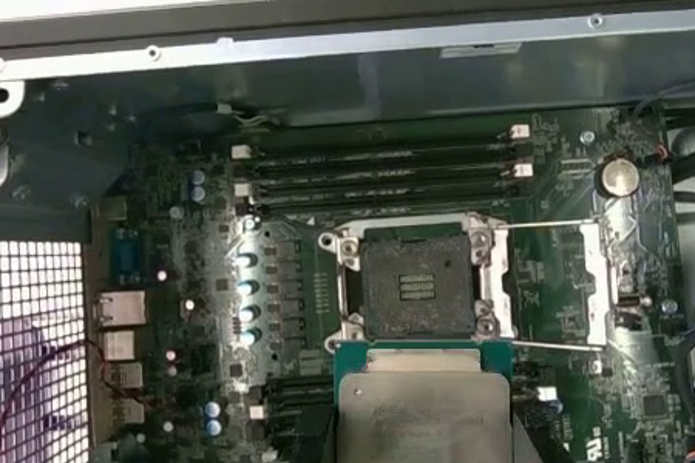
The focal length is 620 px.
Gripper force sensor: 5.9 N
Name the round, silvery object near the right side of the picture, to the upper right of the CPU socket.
A coin cell battery
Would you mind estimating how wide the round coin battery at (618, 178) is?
Maybe 0.024 metres.
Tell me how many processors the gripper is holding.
The gripper is holding one processor.
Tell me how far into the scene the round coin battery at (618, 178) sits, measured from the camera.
That's 0.328 metres.
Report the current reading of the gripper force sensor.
The gripper force sensor reads 5.9 N.
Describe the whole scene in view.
The camera looks into an open computer case with a green motherboard inside. A processor with a metal lid is held by dark gripper fingers at the bottom, just below an open, empty CPU socket. Memory slots run along the top of the board, and ports and a perforated metal panel are on the left.
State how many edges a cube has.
A cube has 12 edges.
